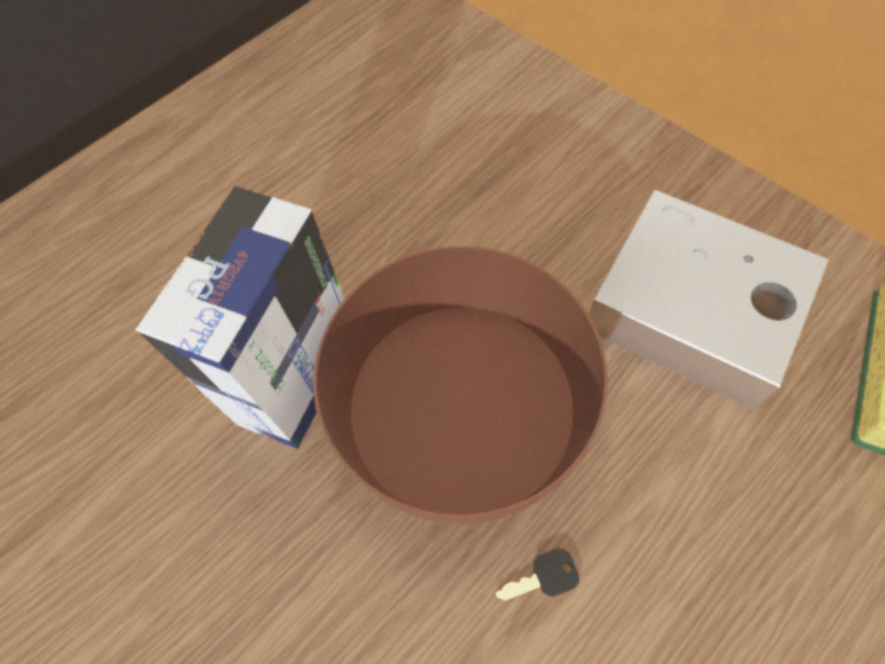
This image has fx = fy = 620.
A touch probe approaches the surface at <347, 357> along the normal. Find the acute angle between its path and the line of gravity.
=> About 79°.
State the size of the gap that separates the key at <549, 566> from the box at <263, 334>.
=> About 116 millimetres.
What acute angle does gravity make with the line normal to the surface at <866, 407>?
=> About 89°.
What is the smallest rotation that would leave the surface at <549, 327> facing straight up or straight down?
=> About 77°.
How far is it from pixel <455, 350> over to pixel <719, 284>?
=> About 135 millimetres.
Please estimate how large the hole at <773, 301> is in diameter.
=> About 22 millimetres.
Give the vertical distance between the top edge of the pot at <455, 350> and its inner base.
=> About 46 millimetres.
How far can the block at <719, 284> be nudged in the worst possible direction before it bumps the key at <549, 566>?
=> About 107 millimetres.
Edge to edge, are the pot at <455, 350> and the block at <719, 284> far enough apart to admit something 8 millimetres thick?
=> Yes.
